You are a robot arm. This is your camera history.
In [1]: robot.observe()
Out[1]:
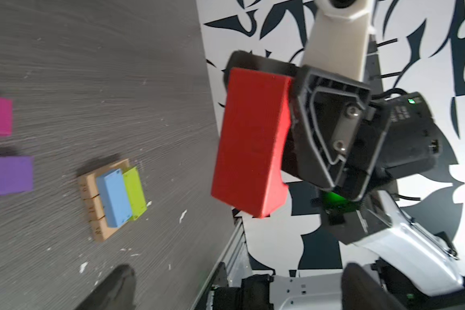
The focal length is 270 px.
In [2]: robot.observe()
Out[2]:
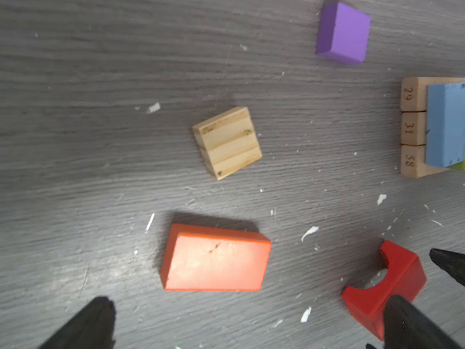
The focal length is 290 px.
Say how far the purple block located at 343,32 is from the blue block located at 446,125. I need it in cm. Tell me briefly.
Roughly 11.2 cm.
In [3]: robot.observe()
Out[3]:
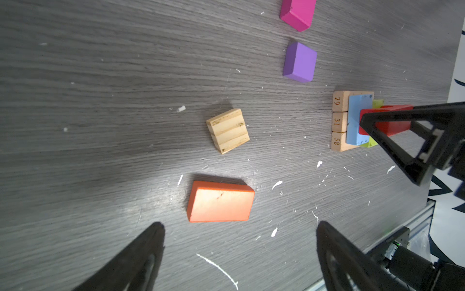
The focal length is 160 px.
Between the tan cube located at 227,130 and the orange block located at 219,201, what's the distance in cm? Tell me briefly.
6.1 cm or so.
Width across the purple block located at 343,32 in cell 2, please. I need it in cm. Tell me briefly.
Maybe 3.4 cm.
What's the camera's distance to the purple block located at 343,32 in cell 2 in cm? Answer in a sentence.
It's about 18.5 cm away.
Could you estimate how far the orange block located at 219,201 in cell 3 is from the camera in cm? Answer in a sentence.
The orange block located at 219,201 in cell 3 sits about 14.8 cm away.
